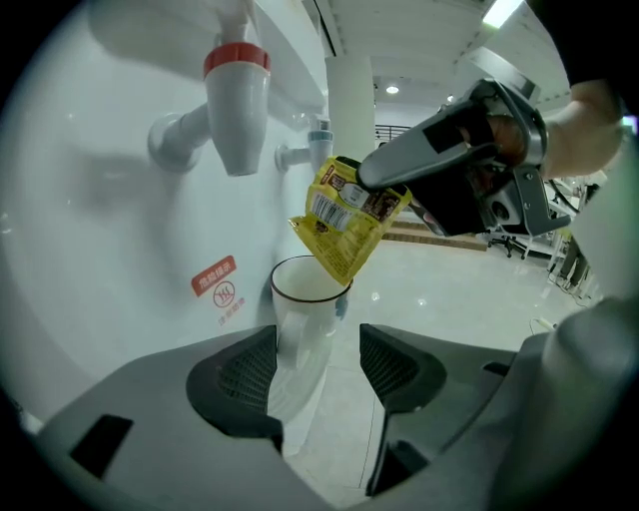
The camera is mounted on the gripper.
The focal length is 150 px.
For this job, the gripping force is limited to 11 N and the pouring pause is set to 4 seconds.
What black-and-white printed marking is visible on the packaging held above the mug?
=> A barcode
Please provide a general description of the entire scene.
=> A gripper in the foreground is positioned around a white mug beside a white dispenser with taps. A second gripper device, with a person's arm visible behind it, holds a yellow packet above the mug. A bright indoor space with a shiny pale floor and ceiling lights is visible in the background.
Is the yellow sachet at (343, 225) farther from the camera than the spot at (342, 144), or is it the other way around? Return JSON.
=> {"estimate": "spot at (342, 144)"}
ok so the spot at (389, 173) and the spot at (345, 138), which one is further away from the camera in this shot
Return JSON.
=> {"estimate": "spot at (345, 138)"}
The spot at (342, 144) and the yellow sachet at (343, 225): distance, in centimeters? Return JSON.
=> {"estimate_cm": 130.2}
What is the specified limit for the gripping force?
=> 11 N
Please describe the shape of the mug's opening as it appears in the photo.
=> The mug's opening appears as a rounded oval.
